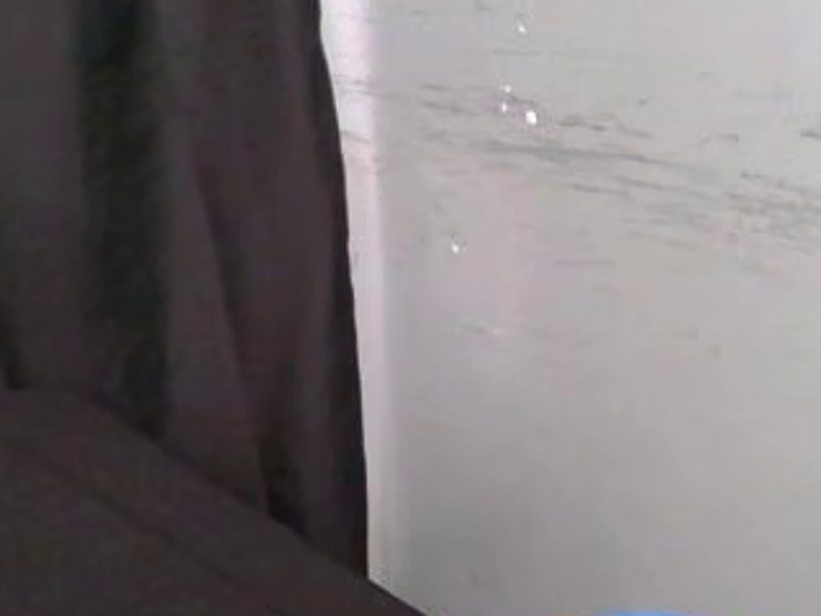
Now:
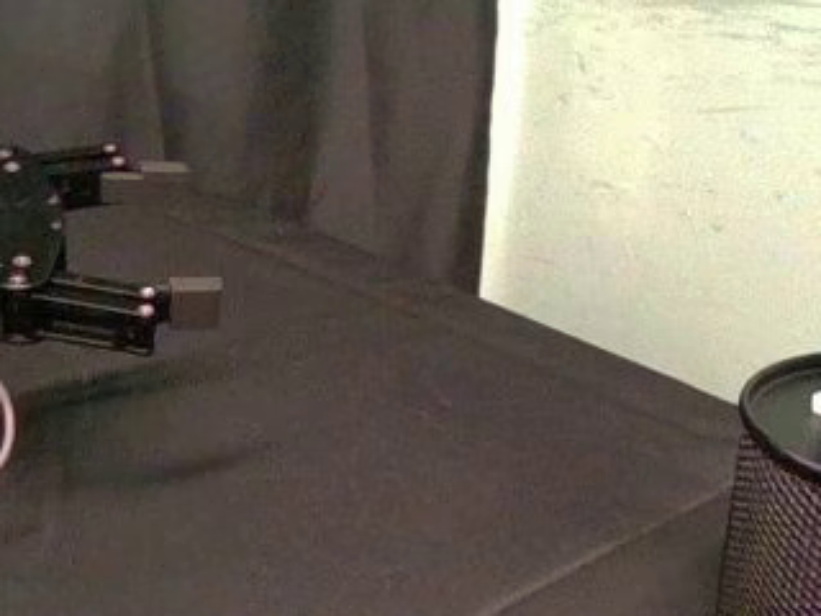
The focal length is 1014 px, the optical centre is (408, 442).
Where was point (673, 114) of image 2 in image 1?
[533, 263]
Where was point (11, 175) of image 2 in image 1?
out of view
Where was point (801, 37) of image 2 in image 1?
[650, 194]
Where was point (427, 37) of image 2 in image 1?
[270, 191]
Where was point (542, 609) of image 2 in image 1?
out of view
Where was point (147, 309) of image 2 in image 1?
out of view
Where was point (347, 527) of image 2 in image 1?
out of view
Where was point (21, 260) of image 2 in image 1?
out of view
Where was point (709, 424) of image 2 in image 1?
out of view
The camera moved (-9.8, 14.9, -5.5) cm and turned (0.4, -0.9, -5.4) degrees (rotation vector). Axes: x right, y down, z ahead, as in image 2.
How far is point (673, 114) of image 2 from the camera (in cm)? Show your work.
Same point in image 1: (533, 263)
Lens distortion: small
Without the rotation = (533, 263) rotated by (-0.4, 0.9, 5.4) degrees = (565, 283)
Shift in y = 283 - 114 = 169 px
Pixels from centre = 283 - 442 = -159 px
Depth = (focal length · move down - pixels from centre · move ahead) / shift = (1014 · 14.9 - (-159) · (-5.5)) / 169 = (15108.6 - 874.5) / 169 = 14234.1 / 169 = 84.2 cm
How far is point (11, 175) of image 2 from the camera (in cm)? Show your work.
Same point in image 1: out of view, so can't triangulate
Depth by eye ≈ 37.5 cm
